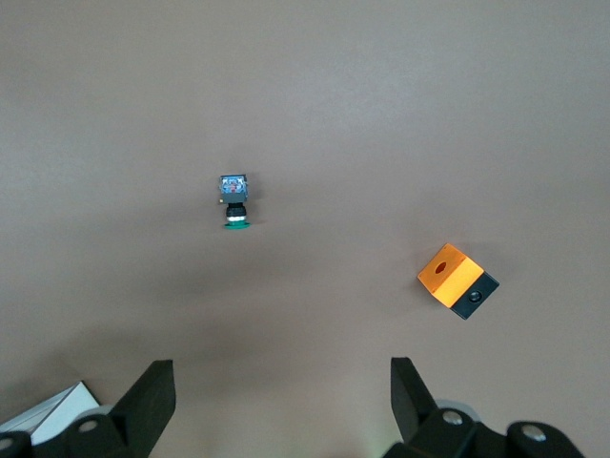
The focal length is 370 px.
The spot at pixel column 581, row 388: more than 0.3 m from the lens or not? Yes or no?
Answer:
Yes.
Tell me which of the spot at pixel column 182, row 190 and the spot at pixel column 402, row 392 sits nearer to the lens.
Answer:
spot at pixel column 402, row 392
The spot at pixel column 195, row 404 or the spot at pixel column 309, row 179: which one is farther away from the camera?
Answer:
spot at pixel column 195, row 404
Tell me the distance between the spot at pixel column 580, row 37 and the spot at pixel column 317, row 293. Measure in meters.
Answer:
0.519
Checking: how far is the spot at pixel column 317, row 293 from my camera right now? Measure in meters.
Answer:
0.589
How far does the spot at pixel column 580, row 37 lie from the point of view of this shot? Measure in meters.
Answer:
0.502
